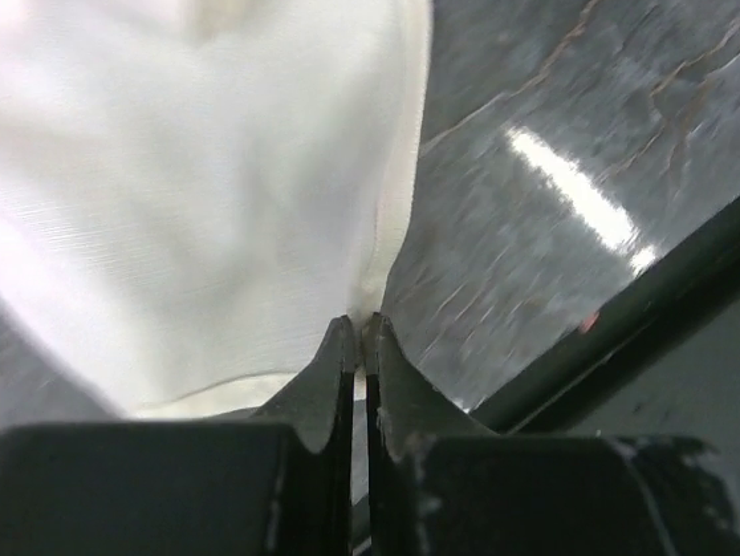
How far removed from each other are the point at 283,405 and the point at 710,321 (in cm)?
13.4

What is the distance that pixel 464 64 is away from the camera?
14.9cm

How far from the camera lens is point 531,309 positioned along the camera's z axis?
0.161 metres

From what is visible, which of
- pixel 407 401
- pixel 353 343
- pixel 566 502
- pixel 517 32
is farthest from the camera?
pixel 517 32

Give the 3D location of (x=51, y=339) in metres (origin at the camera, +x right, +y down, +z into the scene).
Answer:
(-0.113, 0.022, 0.182)

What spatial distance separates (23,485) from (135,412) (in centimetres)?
16.8

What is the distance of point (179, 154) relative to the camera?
16.0 cm

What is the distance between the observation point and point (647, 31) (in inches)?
5.55

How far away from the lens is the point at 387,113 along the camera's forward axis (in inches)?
6.02

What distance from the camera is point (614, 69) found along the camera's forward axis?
0.473 ft

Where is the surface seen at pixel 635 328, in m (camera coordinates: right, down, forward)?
(0.082, 0.015, 0.159)

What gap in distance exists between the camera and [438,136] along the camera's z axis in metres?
0.154

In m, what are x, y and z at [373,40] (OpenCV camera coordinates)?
(0.001, -0.068, 0.148)

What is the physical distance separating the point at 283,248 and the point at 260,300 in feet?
0.063

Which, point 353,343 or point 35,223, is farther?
point 35,223

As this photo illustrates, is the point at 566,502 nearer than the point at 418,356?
Yes

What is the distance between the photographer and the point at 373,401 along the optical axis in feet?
0.305

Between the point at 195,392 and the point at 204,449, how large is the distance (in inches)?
6.20

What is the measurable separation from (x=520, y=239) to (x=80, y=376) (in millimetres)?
159

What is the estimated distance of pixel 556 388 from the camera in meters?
0.166

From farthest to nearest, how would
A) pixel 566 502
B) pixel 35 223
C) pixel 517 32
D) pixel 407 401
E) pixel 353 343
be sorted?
pixel 35 223
pixel 517 32
pixel 353 343
pixel 407 401
pixel 566 502

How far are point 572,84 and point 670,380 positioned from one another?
0.094 m
